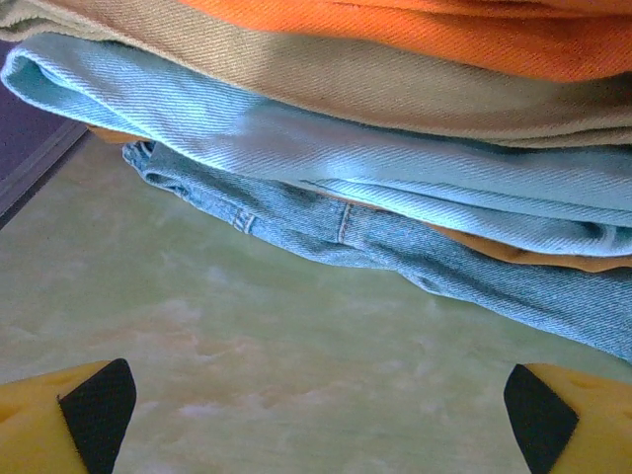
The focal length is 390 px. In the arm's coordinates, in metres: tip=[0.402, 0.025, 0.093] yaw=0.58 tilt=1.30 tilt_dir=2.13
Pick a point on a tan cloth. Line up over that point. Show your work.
Tan cloth: at (346, 84)
Spot straight below the gripper: (308, 456)
Gap right in the image ≈ 0.007 m
Gap up in the image ≈ 0.089 m
Image right, in the arm's axes = (cos(yaw), sin(yaw)) = (cos(0.58), sin(0.58)) = (0.836, 0.548)
Image up, in the arm's axes = (-sin(yaw), cos(yaw)) = (-0.548, 0.836)
Move = gap right × image right + gap up × image up = 0.007 × (0.836, 0.548) + 0.089 × (-0.548, 0.836) = (-0.043, 0.078) m
New position = tip + move = (0.402, 0.025) + (-0.043, 0.078) = (0.359, 0.103) m
Distance to move = √((-0.043)² + 0.078²) = 0.089 m
Lined up before moving (within 0.02 m)? 0.089 ≥ 0.02, so no
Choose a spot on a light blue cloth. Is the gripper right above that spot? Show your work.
Light blue cloth: at (296, 138)
Spot straight below the gripper: (308, 456)
Gap right in the image ≈ -0.010 m
Gap up in the image ≈ 0.089 m
Image right, in the arm's axes = (cos(yaw), sin(yaw)) = (cos(0.58), sin(0.58)) = (0.836, 0.548)
Image up, in the arm's axes = (-sin(yaw), cos(yaw)) = (-0.548, 0.836)
Move = gap right × image right + gap up × image up = -0.010 × (0.836, 0.548) + 0.089 × (-0.548, 0.836) = (-0.057, 0.069) m
New position = tip + move = (0.402, 0.025) + (-0.057, 0.069) = (0.345, 0.094) m
Distance to move = √((-0.057)² + 0.069²) = 0.089 m
Lined up (within 0.02 m)? 0.089 ≥ 0.02, so no
